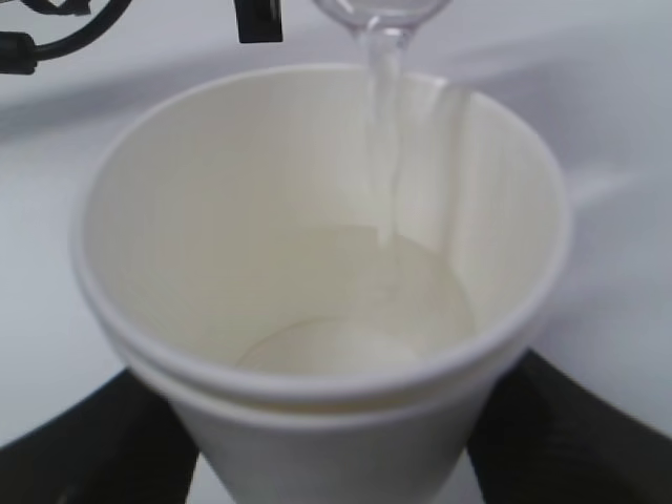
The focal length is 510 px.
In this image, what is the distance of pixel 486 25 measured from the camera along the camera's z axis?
1.325 ft

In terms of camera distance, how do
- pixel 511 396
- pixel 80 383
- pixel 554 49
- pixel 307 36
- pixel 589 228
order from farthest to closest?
1. pixel 307 36
2. pixel 554 49
3. pixel 589 228
4. pixel 80 383
5. pixel 511 396

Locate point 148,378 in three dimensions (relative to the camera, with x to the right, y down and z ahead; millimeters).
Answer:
(-32, 24, 87)

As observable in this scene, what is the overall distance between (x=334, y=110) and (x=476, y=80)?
26.1cm

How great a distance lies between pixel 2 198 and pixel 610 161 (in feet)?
1.131

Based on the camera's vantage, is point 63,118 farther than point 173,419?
Yes

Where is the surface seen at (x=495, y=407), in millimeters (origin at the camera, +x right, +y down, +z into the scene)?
(29, 32, 95)

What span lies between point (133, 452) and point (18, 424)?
0.166 meters

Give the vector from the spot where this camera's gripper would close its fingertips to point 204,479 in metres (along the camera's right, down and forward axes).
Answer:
(-0.045, 0.060, 0.059)

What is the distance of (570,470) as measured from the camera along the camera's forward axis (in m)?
0.067

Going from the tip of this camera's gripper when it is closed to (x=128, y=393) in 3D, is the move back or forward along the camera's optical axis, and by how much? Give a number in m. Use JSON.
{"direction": "back", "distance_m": 0.038}

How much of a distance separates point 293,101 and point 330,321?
0.071 m

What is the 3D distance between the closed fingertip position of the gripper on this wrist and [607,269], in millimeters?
156

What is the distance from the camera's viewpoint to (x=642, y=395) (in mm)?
183

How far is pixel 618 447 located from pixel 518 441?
0.79 inches

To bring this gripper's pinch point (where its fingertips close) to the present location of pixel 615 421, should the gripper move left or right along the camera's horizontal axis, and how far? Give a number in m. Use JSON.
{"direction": "right", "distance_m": 0.041}

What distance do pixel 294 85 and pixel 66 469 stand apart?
0.268 ft

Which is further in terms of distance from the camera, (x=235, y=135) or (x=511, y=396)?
(x=235, y=135)

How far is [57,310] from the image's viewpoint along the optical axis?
0.241 meters

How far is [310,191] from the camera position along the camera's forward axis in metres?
0.128

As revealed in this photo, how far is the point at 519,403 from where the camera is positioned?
0.084 meters

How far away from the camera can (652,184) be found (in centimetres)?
25.8

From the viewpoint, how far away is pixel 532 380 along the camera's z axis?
0.283 ft

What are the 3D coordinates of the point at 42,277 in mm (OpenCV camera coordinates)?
(-147, 22, 257)

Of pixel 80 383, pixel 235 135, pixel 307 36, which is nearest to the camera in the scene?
pixel 235 135

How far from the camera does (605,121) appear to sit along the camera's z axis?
0.298 metres

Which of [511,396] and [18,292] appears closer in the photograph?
[511,396]
